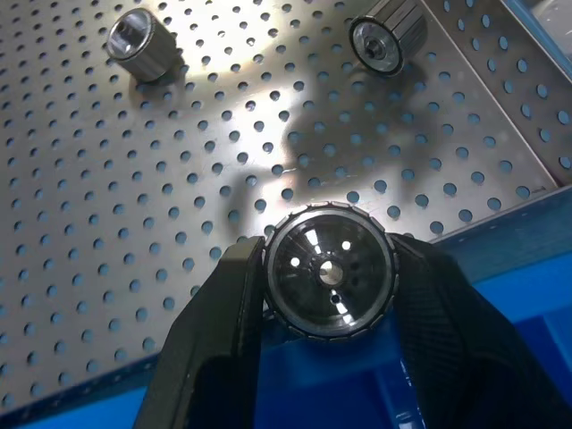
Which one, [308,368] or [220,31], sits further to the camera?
[220,31]

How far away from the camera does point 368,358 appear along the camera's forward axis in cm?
9.0

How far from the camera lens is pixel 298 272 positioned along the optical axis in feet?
0.327

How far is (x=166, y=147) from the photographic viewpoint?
0.193m

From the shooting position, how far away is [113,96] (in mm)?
210

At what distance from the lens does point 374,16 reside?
6.63 inches

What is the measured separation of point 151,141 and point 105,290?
0.084 meters

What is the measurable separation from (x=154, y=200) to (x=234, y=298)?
0.418 feet

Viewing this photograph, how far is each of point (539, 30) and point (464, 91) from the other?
0.128 ft

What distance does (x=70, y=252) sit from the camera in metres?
0.183

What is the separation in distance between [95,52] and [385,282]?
0.234 meters

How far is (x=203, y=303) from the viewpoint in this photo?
7.4cm

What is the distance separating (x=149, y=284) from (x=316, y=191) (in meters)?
0.094

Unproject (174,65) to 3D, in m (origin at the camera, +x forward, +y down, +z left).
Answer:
(0.212, -0.095, 0.068)

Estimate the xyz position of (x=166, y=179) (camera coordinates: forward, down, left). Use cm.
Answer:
(18.7, -2.2, 6.4)

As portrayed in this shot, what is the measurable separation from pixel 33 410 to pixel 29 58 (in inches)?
8.46

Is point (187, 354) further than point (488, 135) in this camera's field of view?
No

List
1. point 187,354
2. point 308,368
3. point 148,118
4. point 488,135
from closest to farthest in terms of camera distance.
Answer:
1. point 187,354
2. point 308,368
3. point 488,135
4. point 148,118

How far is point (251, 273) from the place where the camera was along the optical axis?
8.5 centimetres

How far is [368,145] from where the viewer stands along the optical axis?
17.9 cm

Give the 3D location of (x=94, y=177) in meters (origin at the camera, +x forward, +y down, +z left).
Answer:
(0.193, -0.024, 0.106)

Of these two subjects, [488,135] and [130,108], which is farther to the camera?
[130,108]

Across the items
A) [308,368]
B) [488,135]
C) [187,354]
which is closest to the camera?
[187,354]
